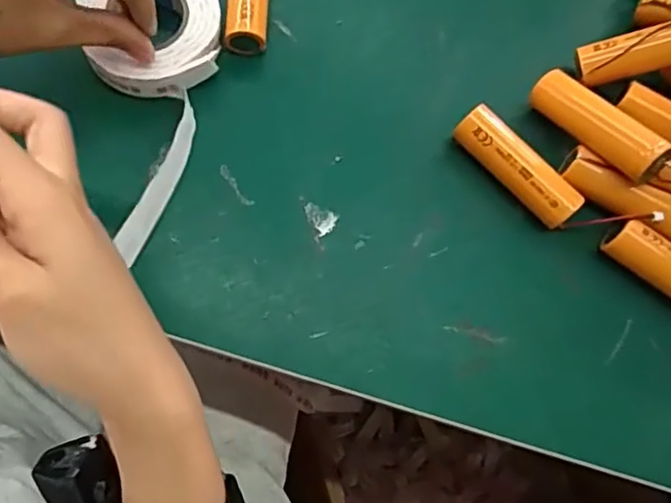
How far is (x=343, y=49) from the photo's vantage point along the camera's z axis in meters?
0.350

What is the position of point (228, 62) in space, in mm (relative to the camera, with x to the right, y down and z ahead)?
(-59, -103, 340)

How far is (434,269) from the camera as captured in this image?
0.324 meters

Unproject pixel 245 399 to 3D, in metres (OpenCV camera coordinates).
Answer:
(-0.069, 0.113, 0.463)

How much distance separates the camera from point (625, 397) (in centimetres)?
31.9

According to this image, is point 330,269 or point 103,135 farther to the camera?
point 103,135

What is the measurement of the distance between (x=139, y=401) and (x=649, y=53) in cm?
30.0

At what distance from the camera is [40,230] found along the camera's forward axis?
0.195 meters

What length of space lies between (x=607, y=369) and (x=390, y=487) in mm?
566

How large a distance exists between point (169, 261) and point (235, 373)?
7.02 inches

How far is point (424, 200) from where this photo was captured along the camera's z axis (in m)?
0.333

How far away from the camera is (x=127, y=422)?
0.215 m

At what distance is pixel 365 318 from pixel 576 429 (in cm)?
11.5

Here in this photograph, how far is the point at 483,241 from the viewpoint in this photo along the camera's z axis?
33.1 centimetres

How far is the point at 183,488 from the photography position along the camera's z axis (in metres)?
0.226

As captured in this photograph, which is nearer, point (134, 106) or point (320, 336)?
point (320, 336)

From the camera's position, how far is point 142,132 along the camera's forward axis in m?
0.374

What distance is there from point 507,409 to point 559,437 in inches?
1.09

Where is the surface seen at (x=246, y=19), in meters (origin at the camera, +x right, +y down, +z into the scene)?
(-0.047, -0.119, 0.322)

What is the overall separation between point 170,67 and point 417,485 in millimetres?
686
